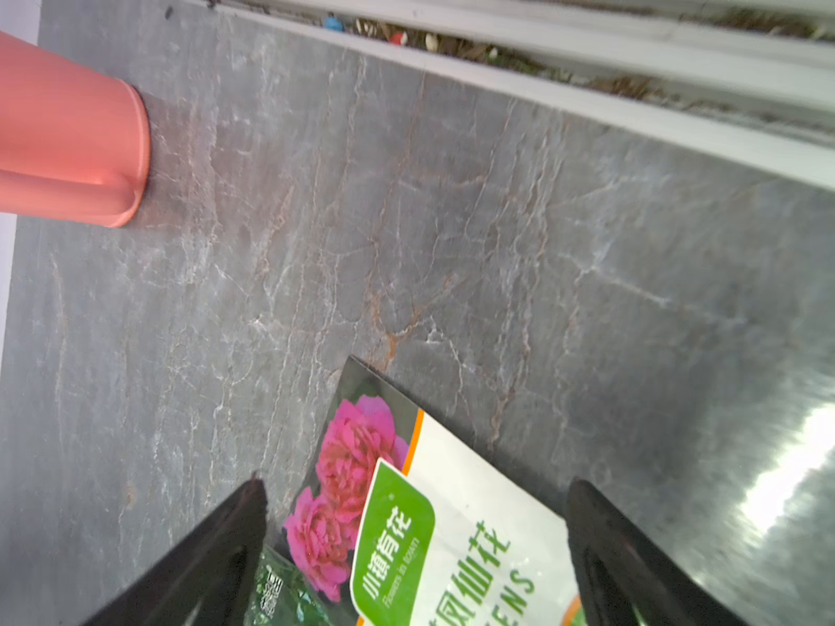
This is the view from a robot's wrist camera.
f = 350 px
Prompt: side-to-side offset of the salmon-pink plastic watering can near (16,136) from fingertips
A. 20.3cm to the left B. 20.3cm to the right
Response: A

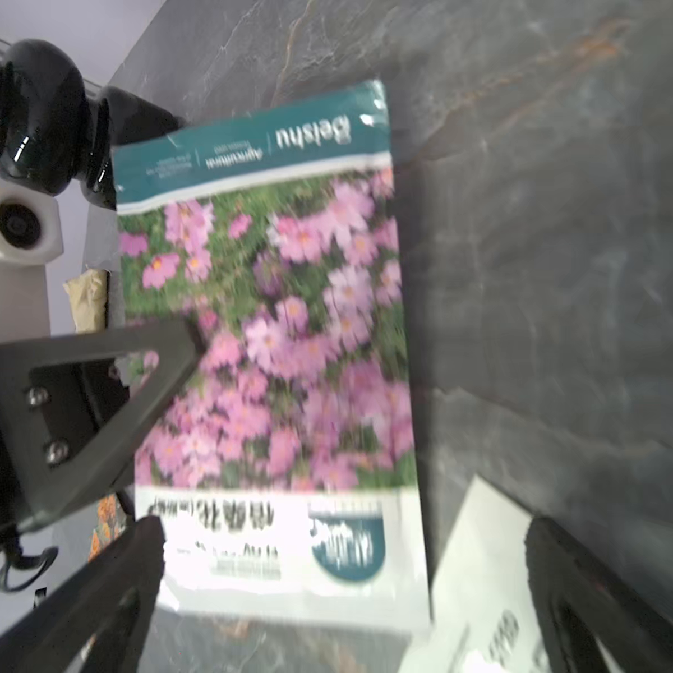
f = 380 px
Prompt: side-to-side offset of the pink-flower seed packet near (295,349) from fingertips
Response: 1.6cm to the left.

